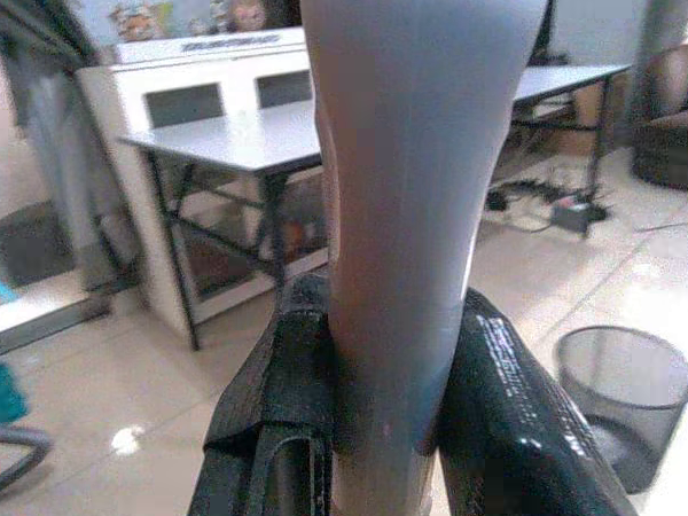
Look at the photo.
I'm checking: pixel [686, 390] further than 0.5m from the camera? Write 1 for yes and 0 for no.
1

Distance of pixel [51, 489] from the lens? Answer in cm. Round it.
The depth is 98cm.

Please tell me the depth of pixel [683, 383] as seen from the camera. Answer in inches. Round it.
33in or so.

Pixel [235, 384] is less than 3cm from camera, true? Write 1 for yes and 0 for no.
0

